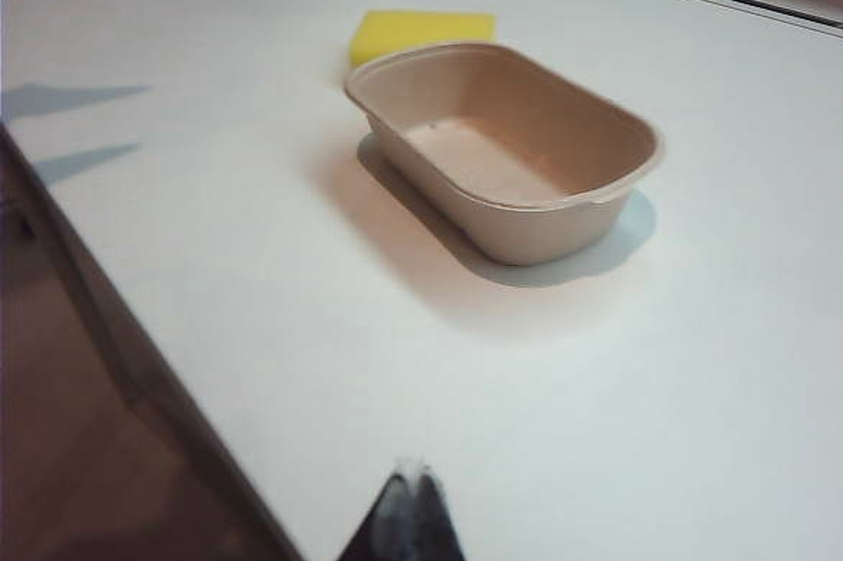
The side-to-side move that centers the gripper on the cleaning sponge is 6 centimetres left.
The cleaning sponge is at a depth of 48 centimetres.
